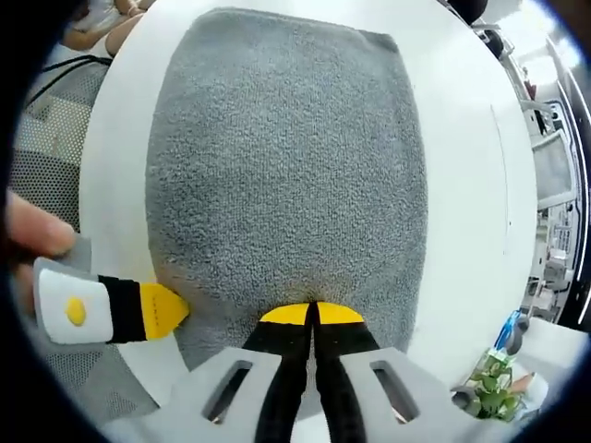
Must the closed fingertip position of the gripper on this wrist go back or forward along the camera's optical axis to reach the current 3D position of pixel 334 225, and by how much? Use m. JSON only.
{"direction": "back", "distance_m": 0.020}

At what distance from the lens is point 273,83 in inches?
3.88

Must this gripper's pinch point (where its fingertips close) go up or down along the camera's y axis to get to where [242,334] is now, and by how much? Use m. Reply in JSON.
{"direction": "down", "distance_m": 0.021}

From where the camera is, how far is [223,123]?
0.305 feet

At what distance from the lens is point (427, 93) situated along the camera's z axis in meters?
0.136

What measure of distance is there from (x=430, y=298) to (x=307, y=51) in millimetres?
226

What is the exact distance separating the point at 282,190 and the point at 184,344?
0.425 ft

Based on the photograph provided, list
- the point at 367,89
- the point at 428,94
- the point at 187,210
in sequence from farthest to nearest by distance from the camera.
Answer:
the point at 428,94
the point at 367,89
the point at 187,210

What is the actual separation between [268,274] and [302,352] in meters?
0.049

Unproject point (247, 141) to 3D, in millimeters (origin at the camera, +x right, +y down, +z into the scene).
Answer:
(-32, -40, 97)

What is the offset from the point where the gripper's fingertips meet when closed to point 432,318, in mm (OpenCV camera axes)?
(116, 49, 18)

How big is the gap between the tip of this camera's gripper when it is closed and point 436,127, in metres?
0.175

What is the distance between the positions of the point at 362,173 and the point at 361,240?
40 millimetres

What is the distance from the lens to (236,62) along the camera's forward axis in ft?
0.305

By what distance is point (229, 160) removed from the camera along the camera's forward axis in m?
0.096

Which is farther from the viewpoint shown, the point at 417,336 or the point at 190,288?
the point at 417,336

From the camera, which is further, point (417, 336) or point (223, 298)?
point (417, 336)

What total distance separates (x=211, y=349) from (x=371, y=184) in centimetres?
15.3

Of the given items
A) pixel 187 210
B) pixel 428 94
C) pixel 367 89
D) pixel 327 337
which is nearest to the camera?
pixel 327 337

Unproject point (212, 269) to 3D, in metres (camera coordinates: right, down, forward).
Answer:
(-0.051, 0.030, 0.097)

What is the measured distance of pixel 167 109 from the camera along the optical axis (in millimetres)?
87

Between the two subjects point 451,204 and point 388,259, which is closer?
point 388,259

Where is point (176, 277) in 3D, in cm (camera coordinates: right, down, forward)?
(-7.5, 3.6, 9.2)

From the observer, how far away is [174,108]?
0.088 m

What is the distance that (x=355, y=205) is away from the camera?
0.360 feet

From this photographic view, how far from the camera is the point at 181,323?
9.4 cm

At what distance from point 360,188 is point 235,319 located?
4.27 inches
